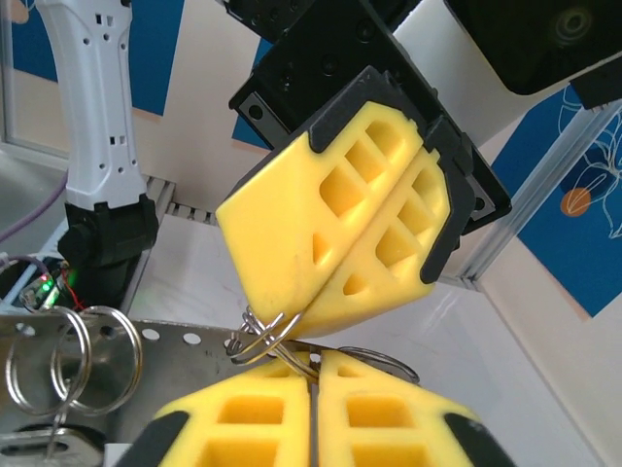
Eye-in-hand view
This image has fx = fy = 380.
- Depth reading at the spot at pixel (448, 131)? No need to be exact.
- roughly 116mm
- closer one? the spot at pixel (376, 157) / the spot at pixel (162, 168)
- the spot at pixel (376, 157)
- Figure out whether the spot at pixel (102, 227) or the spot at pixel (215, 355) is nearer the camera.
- the spot at pixel (215, 355)
